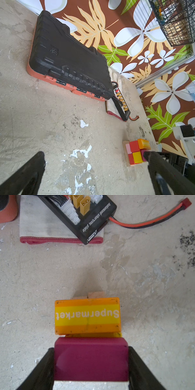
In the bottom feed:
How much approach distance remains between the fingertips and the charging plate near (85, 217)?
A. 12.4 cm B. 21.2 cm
A.

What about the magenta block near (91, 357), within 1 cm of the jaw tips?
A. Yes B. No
B.

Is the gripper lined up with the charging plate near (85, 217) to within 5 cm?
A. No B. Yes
A.

